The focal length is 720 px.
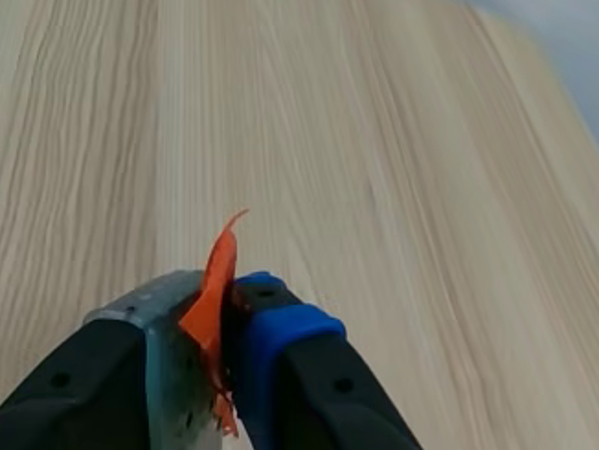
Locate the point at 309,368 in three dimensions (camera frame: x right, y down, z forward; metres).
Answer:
(0.001, 0.019, 0.095)

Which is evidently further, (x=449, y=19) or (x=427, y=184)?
(x=449, y=19)

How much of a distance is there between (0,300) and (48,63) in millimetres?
175

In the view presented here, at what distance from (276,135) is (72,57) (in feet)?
0.433

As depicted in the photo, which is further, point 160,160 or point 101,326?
point 160,160

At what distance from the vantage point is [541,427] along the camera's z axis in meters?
0.384

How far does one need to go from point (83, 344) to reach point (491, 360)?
1.116ft

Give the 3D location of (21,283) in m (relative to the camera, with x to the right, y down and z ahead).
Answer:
(-0.124, 0.026, 0.318)

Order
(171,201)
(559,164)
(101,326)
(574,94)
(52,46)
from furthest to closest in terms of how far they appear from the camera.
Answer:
1. (574,94)
2. (559,164)
3. (52,46)
4. (171,201)
5. (101,326)

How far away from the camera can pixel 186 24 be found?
0.512 metres

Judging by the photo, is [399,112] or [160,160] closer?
[160,160]

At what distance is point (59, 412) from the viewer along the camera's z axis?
81mm

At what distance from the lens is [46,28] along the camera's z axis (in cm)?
44.9

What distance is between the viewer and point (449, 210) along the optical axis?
0.487m

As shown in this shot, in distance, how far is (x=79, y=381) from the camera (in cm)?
8.9

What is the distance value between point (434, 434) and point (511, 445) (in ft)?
0.154

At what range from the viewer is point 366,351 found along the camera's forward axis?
1.218 feet

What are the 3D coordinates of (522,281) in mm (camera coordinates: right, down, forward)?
(144, 37, 466)

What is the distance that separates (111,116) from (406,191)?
19.4 cm

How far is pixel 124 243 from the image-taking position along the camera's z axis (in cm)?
35.7

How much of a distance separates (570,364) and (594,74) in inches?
16.63

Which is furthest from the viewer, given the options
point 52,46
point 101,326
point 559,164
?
point 559,164

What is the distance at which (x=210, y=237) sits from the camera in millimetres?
383
